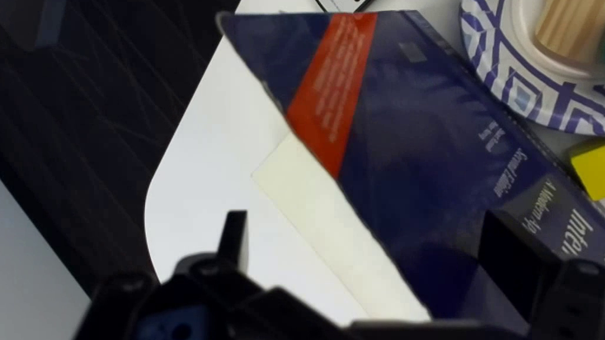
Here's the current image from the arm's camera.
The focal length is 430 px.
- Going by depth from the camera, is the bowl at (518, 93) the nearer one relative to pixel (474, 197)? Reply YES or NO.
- NO
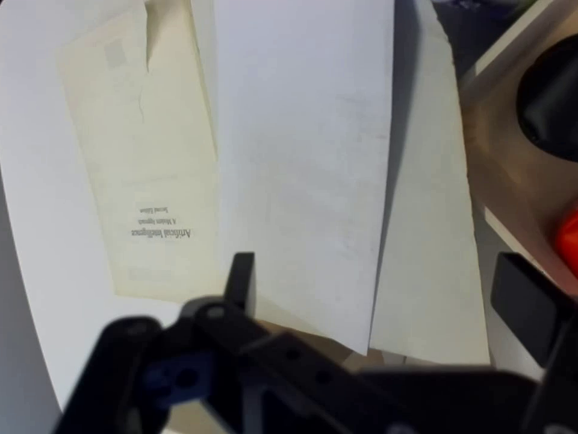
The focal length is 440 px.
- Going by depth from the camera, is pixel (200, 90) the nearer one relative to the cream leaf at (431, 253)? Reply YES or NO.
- NO
